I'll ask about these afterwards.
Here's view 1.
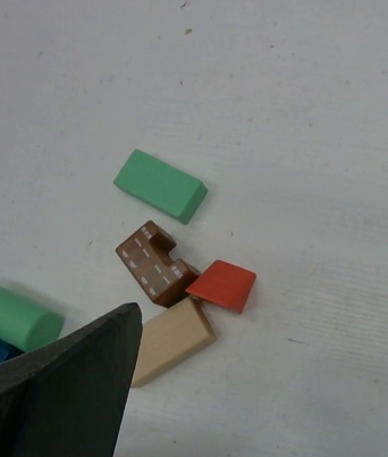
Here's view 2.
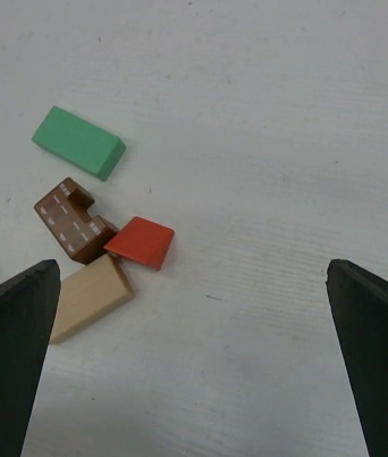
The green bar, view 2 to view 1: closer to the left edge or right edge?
right edge
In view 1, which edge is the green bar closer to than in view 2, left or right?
right
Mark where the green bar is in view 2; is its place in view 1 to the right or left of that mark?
right
